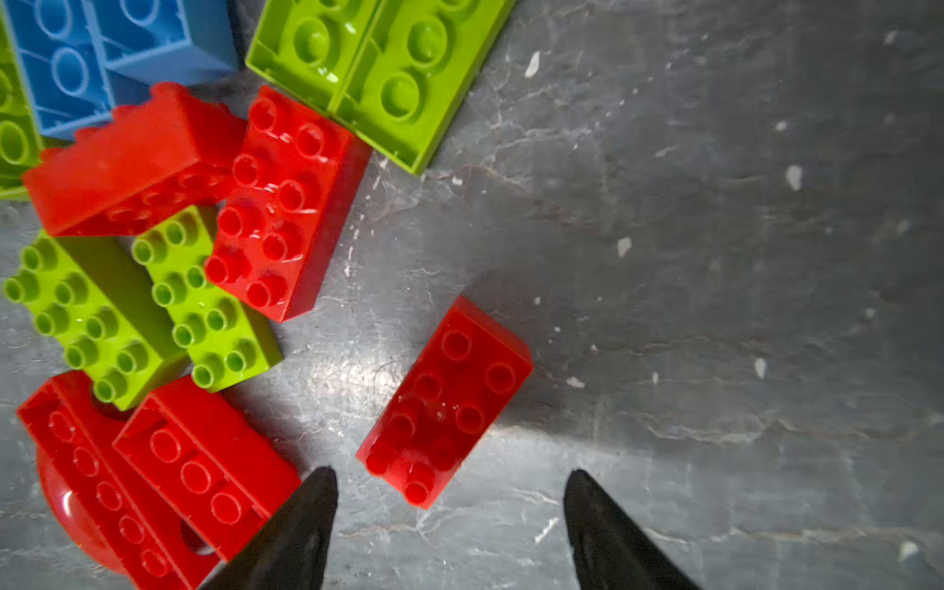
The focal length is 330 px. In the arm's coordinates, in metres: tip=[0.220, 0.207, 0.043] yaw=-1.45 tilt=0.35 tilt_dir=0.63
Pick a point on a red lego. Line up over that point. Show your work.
Red lego: pixel (473, 365)
Where the gripper would land: (454, 453)
Offset right in the image ≈ 0.005 m
Offset up in the image ≈ 0.029 m
Image right, in the arm's axes = (cos(yaw), sin(yaw)) = (cos(-1.45), sin(-1.45)) = (0.121, -0.993)
Image up, in the arm's axes = (-sin(yaw), cos(yaw)) = (0.993, 0.121)
Move = offset right * image right + offset up * image up = 0.005 * (0.121, -0.993) + 0.029 * (0.993, 0.121) = (0.029, -0.001) m
Target = tip + move = (0.220, 0.207) + (0.029, -0.001) = (0.249, 0.206) m
Distance to move = sqrt(0.029^2 + (-0.001)^2) = 0.029 m
Lined up before moving (within 0.02 m)? 0.029 >= 0.02, so no
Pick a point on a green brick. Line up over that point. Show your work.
Green brick: pixel (224, 335)
Where the gripper would land: (454, 453)
Offset right in the image ≈ -0.091 m
Offset up in the image ≈ 0.030 m
Image right, in the arm's axes = (cos(yaw), sin(yaw)) = (cos(-1.45), sin(-1.45)) = (0.121, -0.993)
Image up, in the arm's axes = (-sin(yaw), cos(yaw)) = (0.993, 0.121)
Move = offset right * image right + offset up * image up = -0.091 * (0.121, -0.993) + 0.030 * (0.993, 0.121) = (0.019, 0.094) m
Target = tip + move = (0.220, 0.207) + (0.019, 0.094) = (0.239, 0.301) m
Distance to move = sqrt(0.019^2 + 0.094^2) = 0.096 m
Lined up before moving (within 0.02 m)? 0.096 >= 0.02, so no
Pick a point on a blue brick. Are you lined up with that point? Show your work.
Blue brick: pixel (159, 40)
Where the gripper would land: (454, 453)
Offset right in the image ≈ -0.097 m
Offset up in the image ≈ 0.124 m
Image right, in the arm's axes = (cos(yaw), sin(yaw)) = (cos(-1.45), sin(-1.45)) = (0.121, -0.993)
Image up, in the arm's axes = (-sin(yaw), cos(yaw)) = (0.993, 0.121)
Move = offset right * image right + offset up * image up = -0.097 * (0.121, -0.993) + 0.124 * (0.993, 0.121) = (0.111, 0.111) m
Target = tip + move = (0.220, 0.207) + (0.111, 0.111) = (0.331, 0.318) m
Distance to move = sqrt(0.111^2 + 0.111^2) = 0.157 m
Lined up (within 0.02 m)? 0.157 >= 0.02, so no
